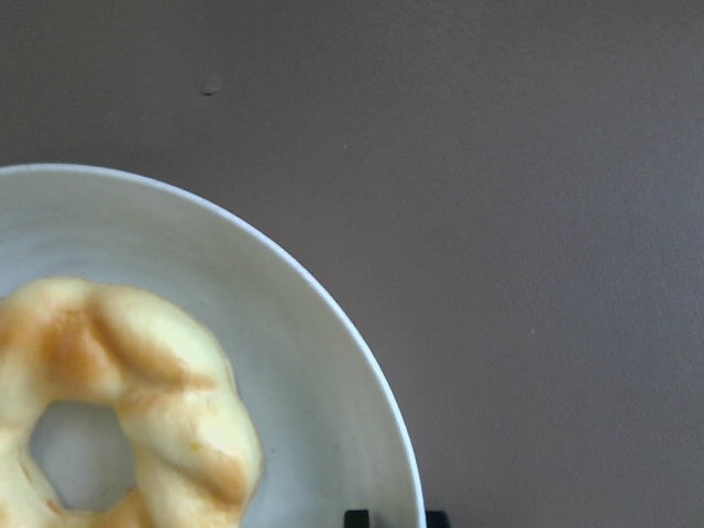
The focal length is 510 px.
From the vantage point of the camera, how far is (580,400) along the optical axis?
0.150 metres

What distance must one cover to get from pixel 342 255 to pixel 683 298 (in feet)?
0.330

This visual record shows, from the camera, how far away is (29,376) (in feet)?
0.457

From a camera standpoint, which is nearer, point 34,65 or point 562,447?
point 562,447

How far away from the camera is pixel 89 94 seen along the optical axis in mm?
172

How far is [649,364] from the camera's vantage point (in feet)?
0.485

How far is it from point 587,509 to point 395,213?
0.105m

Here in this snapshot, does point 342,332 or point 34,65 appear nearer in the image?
point 342,332

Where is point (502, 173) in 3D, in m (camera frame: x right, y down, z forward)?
(0.045, -0.027, 0.154)

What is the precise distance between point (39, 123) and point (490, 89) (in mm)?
151

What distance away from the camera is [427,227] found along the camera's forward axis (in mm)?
157

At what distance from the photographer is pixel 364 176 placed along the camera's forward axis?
0.159m

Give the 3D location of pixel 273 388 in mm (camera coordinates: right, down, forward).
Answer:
(-24, 38, 153)

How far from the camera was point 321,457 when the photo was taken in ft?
0.495

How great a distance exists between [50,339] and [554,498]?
151 mm

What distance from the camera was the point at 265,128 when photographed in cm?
16.4

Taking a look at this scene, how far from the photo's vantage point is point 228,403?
0.140 metres

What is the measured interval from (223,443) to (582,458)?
103mm

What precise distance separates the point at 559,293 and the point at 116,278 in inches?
5.29

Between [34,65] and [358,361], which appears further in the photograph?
[34,65]

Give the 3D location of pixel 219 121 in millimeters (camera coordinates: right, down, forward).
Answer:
(-44, -46, 166)
